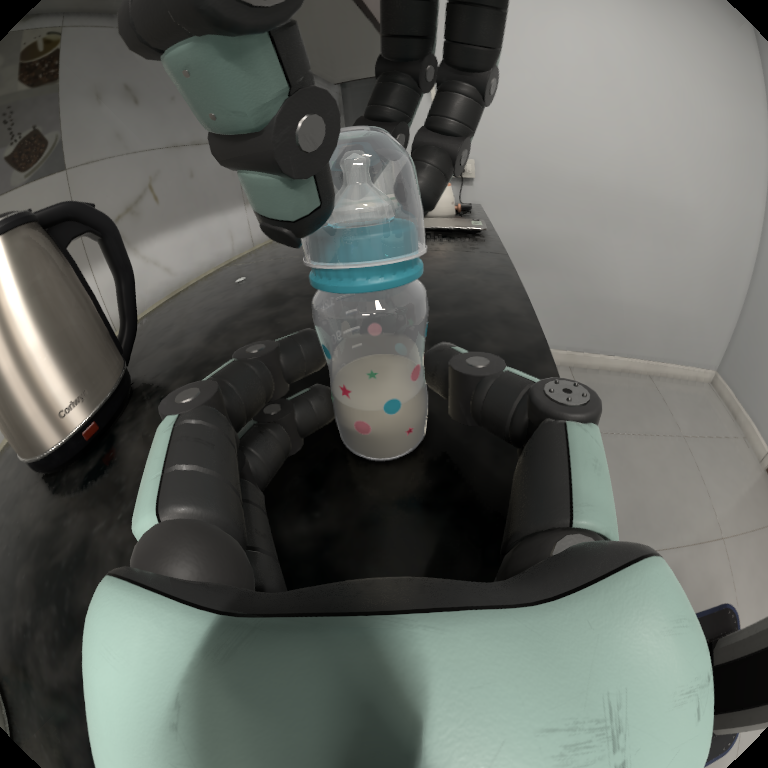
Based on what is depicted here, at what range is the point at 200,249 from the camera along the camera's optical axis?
1.785ft

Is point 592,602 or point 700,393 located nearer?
point 592,602

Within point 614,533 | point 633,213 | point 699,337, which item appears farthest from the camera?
point 699,337

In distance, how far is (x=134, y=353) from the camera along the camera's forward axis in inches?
12.14

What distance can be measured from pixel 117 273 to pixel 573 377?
186.6 centimetres

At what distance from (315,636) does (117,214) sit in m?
0.620

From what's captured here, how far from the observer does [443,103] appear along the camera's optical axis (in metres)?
0.092

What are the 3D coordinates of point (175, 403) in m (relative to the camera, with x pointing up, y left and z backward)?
(-0.006, 0.067, -0.083)

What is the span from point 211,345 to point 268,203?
269 mm

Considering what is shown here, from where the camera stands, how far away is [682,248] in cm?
97.1

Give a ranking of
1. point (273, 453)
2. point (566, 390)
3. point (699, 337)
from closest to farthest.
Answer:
point (566, 390), point (273, 453), point (699, 337)

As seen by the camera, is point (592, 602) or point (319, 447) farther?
point (319, 447)

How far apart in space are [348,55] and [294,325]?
1.109m

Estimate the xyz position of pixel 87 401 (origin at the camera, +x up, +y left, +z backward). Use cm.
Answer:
(-1.4, 23.9, -16.8)

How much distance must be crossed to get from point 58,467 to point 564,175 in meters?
1.723

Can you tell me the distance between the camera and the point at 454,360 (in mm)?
127

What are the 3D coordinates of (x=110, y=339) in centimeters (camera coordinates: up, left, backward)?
(4.2, 25.9, -21.1)

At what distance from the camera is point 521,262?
1.341 metres

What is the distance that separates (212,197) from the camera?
1.760ft

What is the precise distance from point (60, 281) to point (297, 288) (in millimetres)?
295

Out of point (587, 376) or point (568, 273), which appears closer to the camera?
point (568, 273)

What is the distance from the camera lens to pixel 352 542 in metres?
0.124

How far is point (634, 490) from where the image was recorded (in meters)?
0.918
